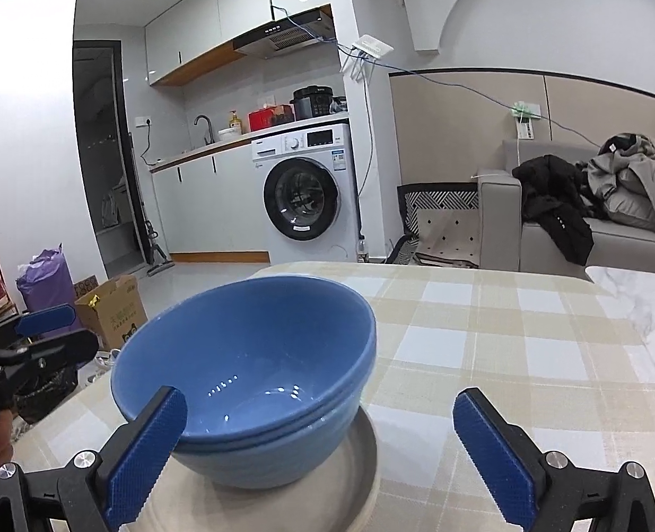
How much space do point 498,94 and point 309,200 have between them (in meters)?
1.489

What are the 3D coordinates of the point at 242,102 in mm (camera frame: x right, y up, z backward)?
(-746, 1484, -2591)

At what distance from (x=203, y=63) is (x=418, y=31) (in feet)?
5.929

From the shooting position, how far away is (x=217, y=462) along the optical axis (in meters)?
0.128

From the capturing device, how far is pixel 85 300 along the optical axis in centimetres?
129.0

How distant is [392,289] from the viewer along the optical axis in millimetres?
554

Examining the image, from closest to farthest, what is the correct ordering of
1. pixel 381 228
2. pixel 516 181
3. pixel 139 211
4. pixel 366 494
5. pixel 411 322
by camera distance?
pixel 366 494, pixel 411 322, pixel 516 181, pixel 381 228, pixel 139 211

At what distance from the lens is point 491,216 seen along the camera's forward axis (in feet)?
4.473

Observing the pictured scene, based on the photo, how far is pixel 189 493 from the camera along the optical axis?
0.191 metres

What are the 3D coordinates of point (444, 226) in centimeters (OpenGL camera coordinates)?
(84.3, 29.5, -223.8)

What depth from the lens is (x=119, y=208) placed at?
2940 mm

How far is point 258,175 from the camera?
2.074 m

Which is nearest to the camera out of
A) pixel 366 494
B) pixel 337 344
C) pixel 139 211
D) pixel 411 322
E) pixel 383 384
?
pixel 366 494

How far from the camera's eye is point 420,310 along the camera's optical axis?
468 millimetres

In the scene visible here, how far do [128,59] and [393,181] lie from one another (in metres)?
2.707

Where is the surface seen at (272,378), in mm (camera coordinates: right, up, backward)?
(-48, -97, -268)

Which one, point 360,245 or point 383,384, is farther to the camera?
point 360,245

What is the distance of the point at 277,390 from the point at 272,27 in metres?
2.437

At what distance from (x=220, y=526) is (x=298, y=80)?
2733mm

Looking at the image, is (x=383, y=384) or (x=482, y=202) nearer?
(x=383, y=384)

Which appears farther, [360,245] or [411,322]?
[360,245]

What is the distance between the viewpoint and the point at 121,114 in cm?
231.5

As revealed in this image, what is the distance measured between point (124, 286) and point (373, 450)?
1671 mm
